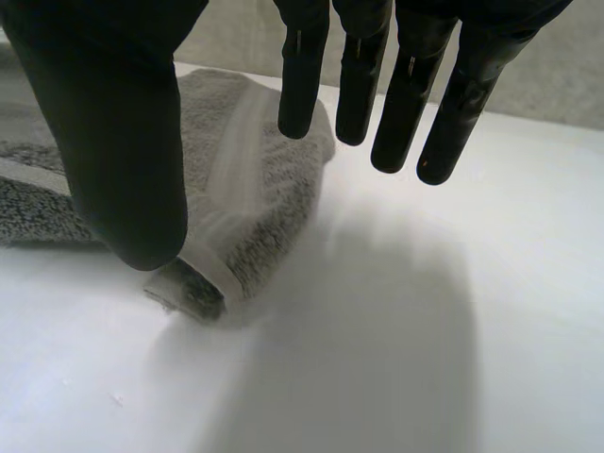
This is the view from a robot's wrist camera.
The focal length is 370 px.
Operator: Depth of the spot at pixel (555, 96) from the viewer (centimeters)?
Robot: approximately 58.6 centimetres
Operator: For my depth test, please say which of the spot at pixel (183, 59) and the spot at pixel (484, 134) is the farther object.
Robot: the spot at pixel (183, 59)
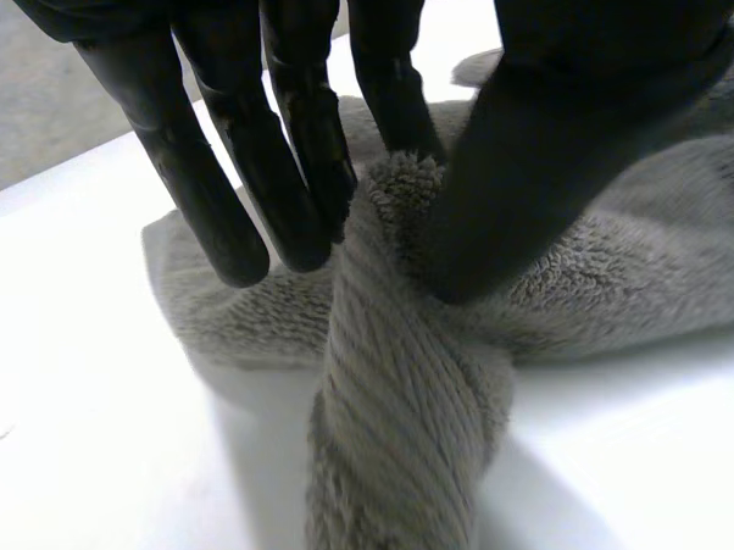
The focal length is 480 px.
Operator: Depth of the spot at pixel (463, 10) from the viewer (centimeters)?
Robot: approximately 71.2 centimetres
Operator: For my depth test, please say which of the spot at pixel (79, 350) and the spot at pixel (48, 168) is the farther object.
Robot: the spot at pixel (48, 168)
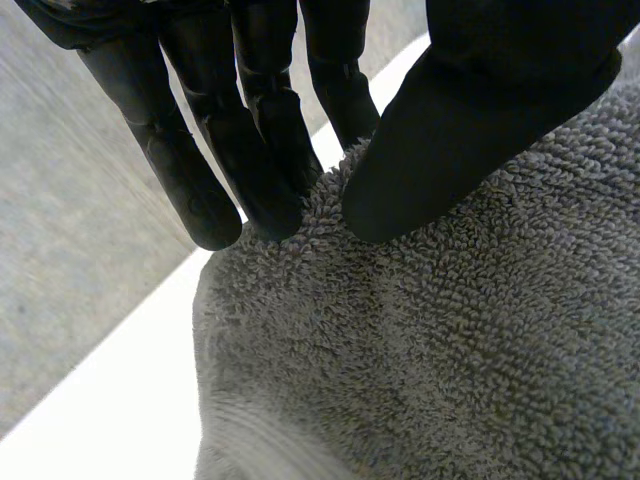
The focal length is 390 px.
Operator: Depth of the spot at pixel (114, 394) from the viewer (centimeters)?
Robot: approximately 39.1 centimetres
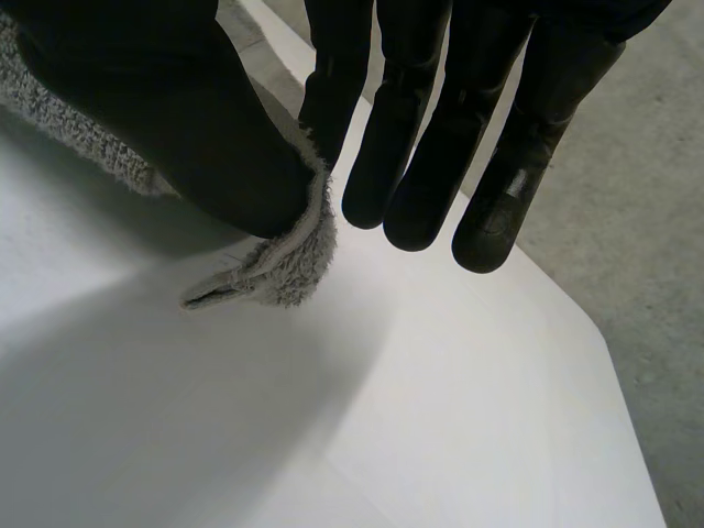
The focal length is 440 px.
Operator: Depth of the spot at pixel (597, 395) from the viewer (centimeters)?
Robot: approximately 42.2 centimetres
